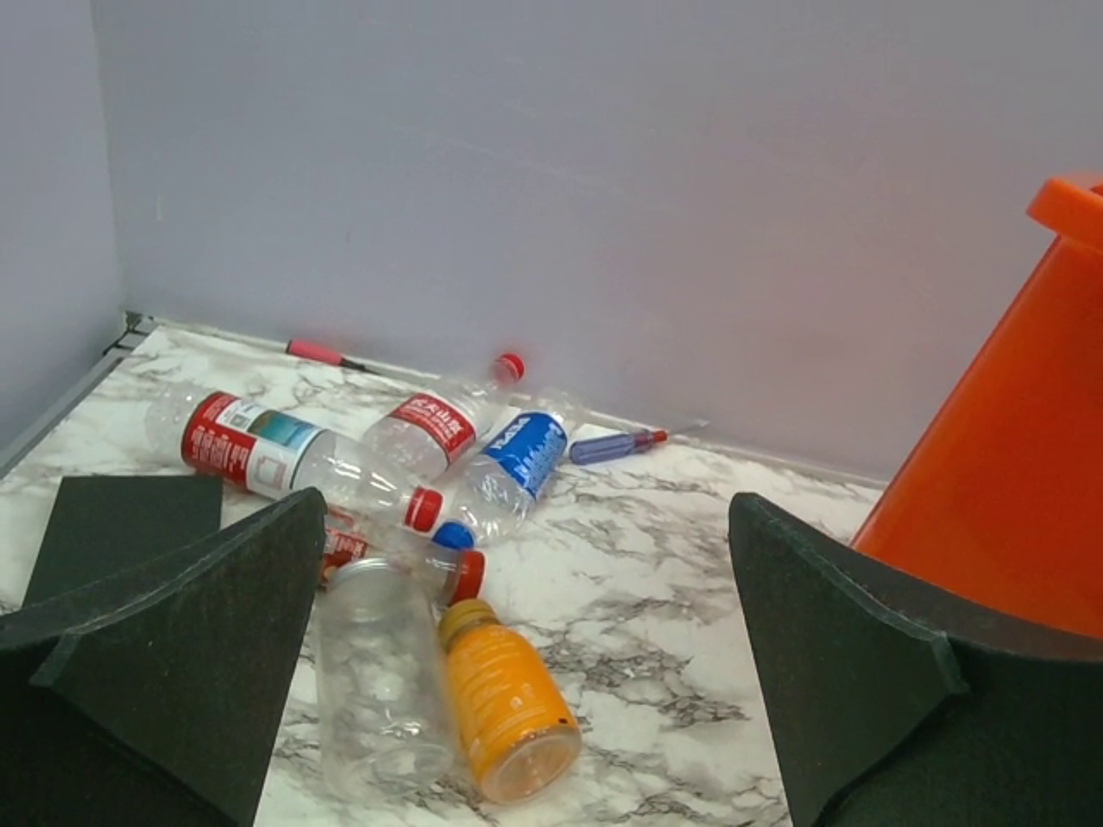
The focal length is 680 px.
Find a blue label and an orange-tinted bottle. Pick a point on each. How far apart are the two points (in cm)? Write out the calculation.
Blue label: at (526, 448), depth ≈ 58.7 cm
Orange-tinted bottle: at (519, 727), depth ≈ 36.3 cm
Gap in the image plane ≈ 14.2 cm
Depth gap = 58.7 − 36.3 = 22.4 cm
Straight-line distance = √(gap in the image plane² + depth gap²) = √(14.2² + 22.4²) = 26.5 cm
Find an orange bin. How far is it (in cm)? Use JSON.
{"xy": [990, 512], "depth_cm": 36.0}
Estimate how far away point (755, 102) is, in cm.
57.9
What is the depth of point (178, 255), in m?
0.659
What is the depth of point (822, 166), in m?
0.609
